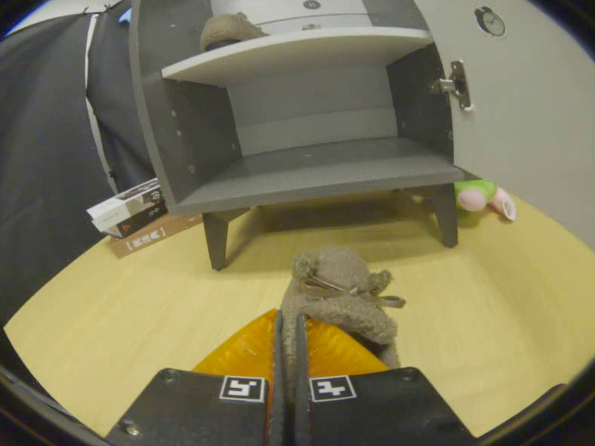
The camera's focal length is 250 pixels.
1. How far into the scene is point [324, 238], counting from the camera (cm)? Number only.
35.9
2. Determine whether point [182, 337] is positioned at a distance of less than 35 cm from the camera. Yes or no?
Yes.
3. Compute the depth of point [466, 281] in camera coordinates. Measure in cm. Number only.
23.1
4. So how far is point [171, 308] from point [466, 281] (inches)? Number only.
13.4
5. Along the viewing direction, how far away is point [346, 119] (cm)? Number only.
42.8
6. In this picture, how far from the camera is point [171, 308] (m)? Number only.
0.240
